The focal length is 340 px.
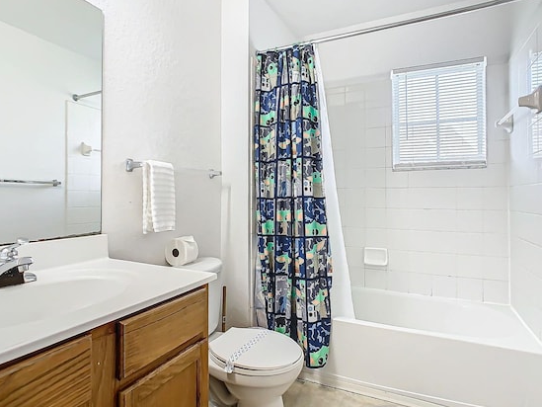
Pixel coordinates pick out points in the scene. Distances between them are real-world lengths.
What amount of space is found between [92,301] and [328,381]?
1.58 metres

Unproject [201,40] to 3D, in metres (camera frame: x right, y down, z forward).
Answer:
(-0.41, -0.96, 2.00)

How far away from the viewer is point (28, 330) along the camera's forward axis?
25.8 inches

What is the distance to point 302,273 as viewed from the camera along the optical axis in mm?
1967

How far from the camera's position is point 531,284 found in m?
1.87

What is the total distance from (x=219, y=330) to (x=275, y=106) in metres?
1.36

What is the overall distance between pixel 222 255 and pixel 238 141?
2.38ft

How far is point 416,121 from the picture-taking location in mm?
2610

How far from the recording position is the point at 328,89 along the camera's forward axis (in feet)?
9.27

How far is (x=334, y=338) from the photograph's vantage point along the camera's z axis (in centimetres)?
204

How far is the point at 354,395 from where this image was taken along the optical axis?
6.43ft

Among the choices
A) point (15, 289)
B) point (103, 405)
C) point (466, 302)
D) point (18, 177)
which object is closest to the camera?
point (103, 405)

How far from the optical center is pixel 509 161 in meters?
2.28

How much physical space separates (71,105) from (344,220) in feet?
6.89

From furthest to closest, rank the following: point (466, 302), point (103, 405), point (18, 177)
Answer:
point (466, 302) → point (18, 177) → point (103, 405)

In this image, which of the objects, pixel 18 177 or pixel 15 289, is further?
pixel 18 177

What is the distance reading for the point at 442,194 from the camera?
98.9 inches

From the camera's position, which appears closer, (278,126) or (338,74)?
(278,126)

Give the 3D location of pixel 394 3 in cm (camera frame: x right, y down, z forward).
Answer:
(86, -139, 238)

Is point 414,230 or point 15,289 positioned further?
point 414,230

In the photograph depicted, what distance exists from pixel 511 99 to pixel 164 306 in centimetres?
248

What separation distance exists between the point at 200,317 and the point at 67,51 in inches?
42.8

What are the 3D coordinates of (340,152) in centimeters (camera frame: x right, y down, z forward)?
(56, -42, 280)
